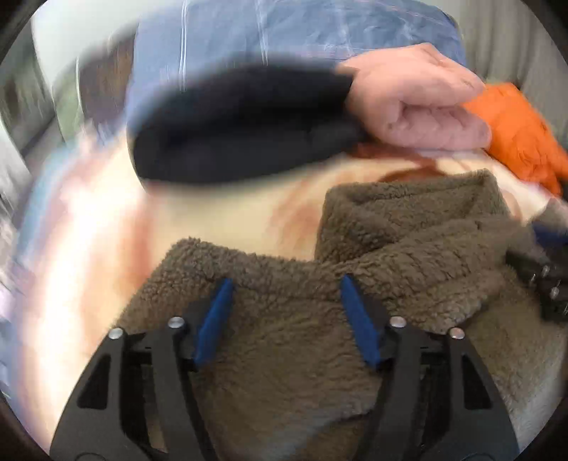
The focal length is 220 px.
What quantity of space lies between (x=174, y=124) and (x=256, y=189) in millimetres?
94

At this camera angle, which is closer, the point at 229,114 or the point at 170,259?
the point at 170,259

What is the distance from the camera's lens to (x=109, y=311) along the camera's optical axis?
13.2cm

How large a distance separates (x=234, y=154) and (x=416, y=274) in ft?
0.54

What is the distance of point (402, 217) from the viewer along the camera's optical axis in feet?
0.48

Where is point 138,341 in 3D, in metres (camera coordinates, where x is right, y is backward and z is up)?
(-0.059, -0.065, -0.046)

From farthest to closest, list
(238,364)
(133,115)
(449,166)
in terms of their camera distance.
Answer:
(133,115), (449,166), (238,364)

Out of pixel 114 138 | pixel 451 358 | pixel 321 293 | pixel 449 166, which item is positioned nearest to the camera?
pixel 451 358

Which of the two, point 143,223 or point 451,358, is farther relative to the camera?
point 143,223

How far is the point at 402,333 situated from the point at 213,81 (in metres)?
0.21

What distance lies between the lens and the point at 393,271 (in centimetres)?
11.4

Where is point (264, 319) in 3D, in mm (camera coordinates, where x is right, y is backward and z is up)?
(-12, -112, -51)

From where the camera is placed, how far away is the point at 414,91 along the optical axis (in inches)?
6.63

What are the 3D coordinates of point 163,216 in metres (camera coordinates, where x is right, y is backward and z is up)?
(-0.120, -0.192, 0.010)

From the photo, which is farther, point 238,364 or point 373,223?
point 373,223

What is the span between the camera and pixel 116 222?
0.663ft

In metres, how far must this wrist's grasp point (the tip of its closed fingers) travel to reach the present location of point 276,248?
0.04

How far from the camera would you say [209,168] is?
173mm

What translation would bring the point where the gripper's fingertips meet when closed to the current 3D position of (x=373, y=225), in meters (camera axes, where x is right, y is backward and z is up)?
(0.059, -0.009, 0.035)

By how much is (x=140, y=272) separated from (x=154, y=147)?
106mm

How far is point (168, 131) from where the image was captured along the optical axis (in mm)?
150

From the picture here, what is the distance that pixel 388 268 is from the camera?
0.380 ft

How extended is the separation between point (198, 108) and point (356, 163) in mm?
157

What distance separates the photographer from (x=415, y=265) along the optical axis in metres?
0.11

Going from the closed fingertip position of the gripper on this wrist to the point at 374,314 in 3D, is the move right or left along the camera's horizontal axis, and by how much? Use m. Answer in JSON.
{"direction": "right", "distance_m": 0.038}

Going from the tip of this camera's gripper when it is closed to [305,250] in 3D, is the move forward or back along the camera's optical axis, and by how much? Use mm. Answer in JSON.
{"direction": "forward", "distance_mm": 28}

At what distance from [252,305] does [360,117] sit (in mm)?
222
